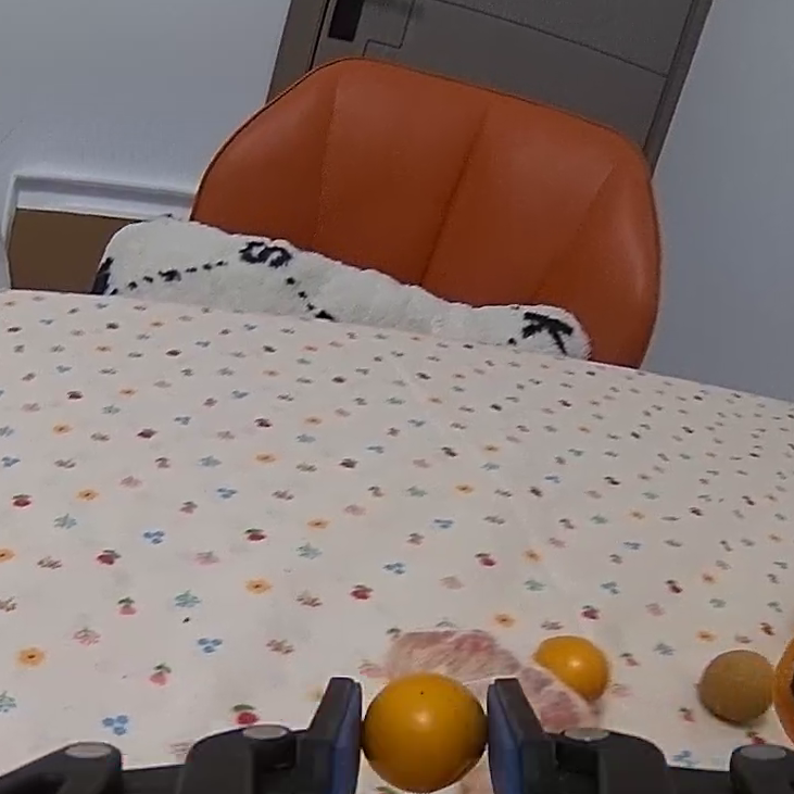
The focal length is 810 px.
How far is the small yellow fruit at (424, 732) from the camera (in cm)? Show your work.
Real size: about 2.2 cm
Endpoints: (424, 672), (424, 793)
Apparent size = 793 - 672 = 121 px
Distance from the camera = focal length * real size / apparent size = 810 * 2.2 / 121 = 14.7 cm
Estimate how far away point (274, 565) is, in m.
0.280
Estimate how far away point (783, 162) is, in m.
1.328
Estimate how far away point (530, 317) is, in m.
0.736
